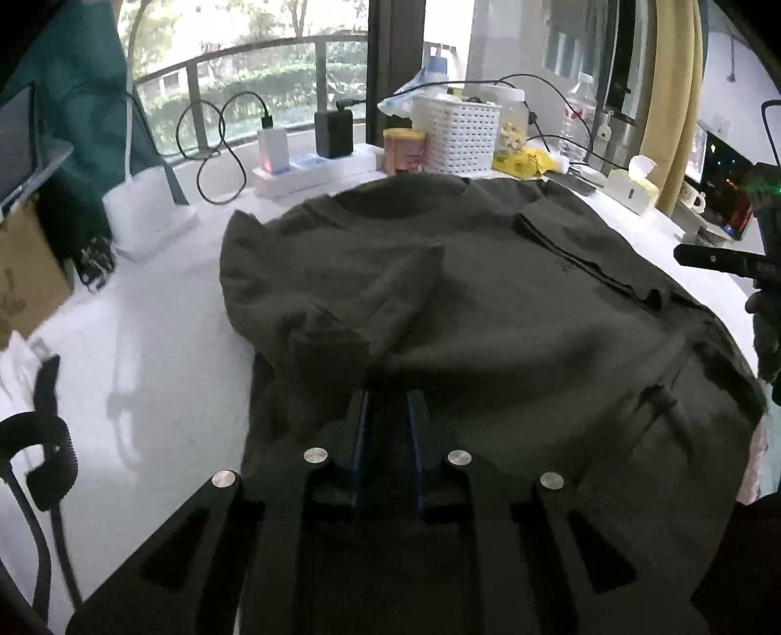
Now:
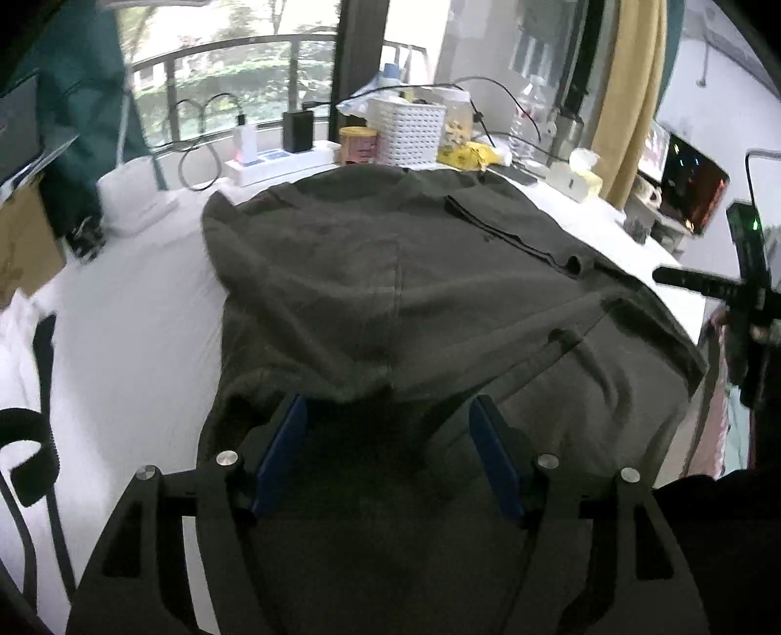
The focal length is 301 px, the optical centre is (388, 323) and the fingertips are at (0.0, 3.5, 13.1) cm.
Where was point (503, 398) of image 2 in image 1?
[597, 488]
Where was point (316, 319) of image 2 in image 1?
[373, 376]
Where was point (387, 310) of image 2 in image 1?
[460, 366]
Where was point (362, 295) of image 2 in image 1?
[428, 344]
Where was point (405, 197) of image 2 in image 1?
[468, 214]
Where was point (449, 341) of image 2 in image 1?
[534, 410]
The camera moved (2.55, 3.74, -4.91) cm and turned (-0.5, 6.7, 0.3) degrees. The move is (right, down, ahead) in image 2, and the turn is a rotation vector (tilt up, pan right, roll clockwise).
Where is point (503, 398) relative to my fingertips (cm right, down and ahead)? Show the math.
In image 1: (597, 488)
Lens distortion: too large to triangulate
Estimated depth ≈ 17.4 cm
Right of the camera ≈ 7.1 cm
Down from the camera ≈ 4.7 cm
Offset = (right, down, depth) − fingertips = (7.1, 4.7, 17.4) − (0.0, 3.5, 13.1) = (7.1, 1.2, 4.3) cm
Would the fingertips close on that exact spot? no
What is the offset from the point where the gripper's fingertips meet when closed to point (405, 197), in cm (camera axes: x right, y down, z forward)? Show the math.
In image 1: (468, 214)
Lens distortion: too large to triangulate
Estimated depth ≈ 32.0 cm
Right of the camera ≈ 1.9 cm
Down from the camera ≈ -14.3 cm
Offset = (right, down, depth) − fingertips = (1.9, -14.3, 32.0) − (0.0, 3.5, 13.1) = (1.9, -17.8, 18.9) cm
Would the fingertips close on that exact spot? no
